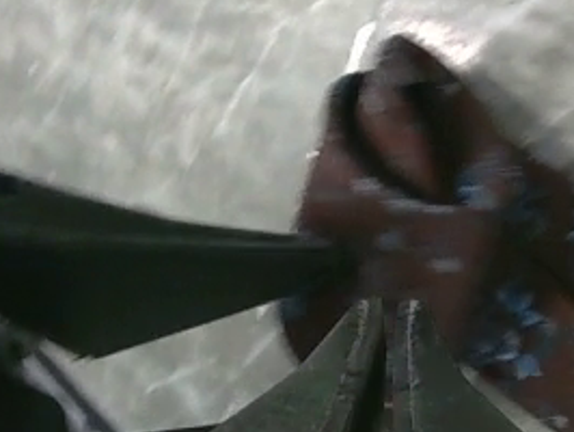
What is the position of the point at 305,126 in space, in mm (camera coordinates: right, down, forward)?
(6, -28, 266)

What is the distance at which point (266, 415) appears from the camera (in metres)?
0.09

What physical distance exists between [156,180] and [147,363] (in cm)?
7.7

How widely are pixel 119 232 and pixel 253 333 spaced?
0.12 metres

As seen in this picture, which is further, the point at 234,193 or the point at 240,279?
the point at 234,193

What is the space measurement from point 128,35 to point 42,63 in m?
0.06

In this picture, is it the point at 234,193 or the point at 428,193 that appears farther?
the point at 234,193

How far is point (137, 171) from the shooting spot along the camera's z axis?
0.33 m

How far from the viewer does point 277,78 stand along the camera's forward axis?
0.889 ft

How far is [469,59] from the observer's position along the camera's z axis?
0.726 feet

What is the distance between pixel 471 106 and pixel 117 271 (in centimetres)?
9.0

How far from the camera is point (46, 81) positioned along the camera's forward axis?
0.36 m

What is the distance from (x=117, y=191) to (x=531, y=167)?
18.1cm

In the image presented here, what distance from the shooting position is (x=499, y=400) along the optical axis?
0.09 metres

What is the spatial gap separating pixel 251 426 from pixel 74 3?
0.912ft

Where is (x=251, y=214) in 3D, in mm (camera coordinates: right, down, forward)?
(-11, 0, 291)

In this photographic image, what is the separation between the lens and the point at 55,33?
35.0 cm

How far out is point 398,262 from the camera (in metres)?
0.20

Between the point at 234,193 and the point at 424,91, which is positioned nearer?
the point at 424,91

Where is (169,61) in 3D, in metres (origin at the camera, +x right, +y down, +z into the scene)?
(-0.040, -0.054, 0.306)

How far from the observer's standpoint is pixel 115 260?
0.20 meters
